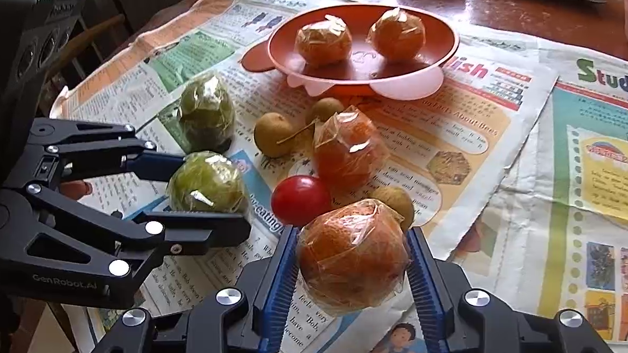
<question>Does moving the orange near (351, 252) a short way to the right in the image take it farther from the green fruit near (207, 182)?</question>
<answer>Yes.</answer>
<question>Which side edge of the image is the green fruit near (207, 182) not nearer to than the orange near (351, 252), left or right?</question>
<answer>Right.</answer>
